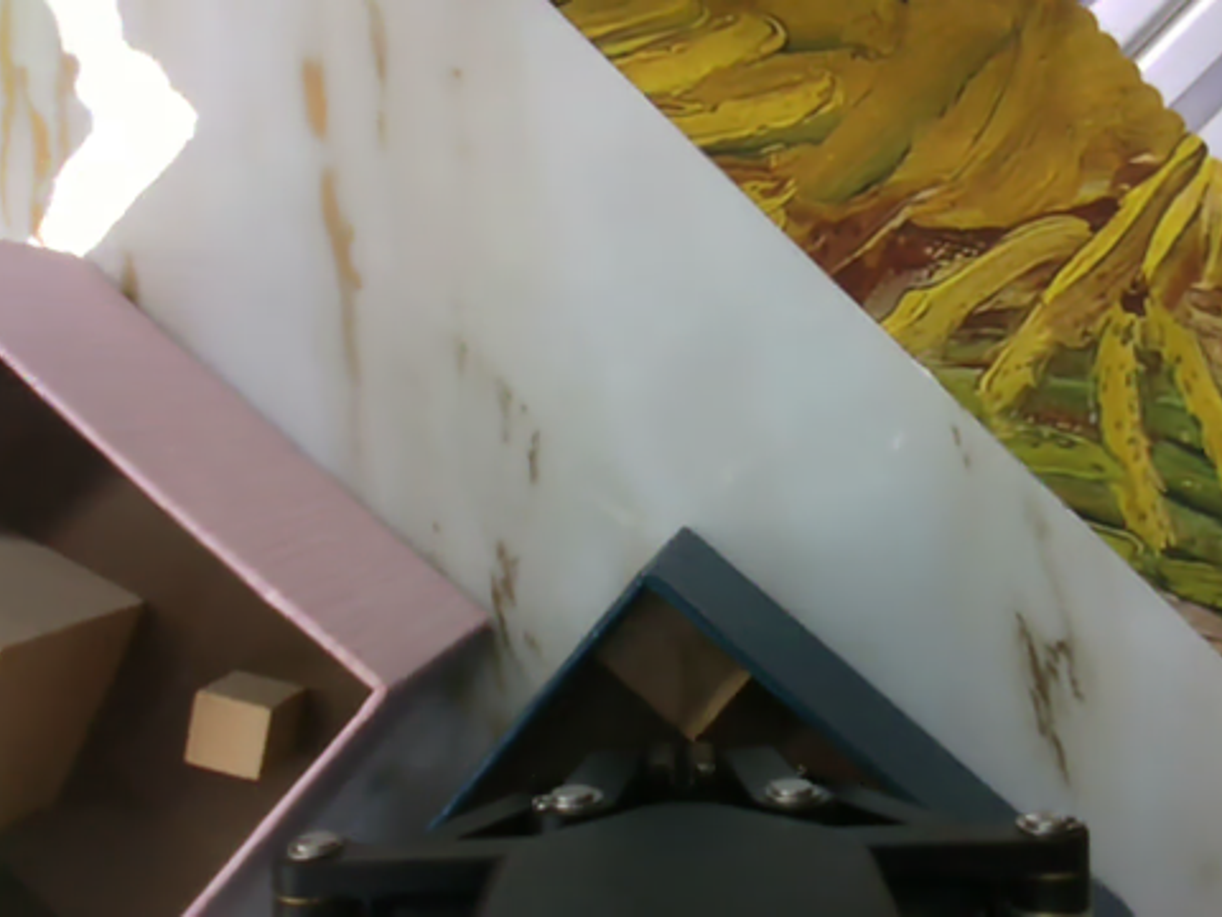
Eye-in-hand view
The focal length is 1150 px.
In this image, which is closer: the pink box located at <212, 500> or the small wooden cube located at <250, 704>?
the pink box

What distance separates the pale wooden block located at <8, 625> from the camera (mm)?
258 mm

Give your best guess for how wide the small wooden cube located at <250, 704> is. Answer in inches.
1.0 in

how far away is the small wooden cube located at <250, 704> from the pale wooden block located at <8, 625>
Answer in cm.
5.5 cm

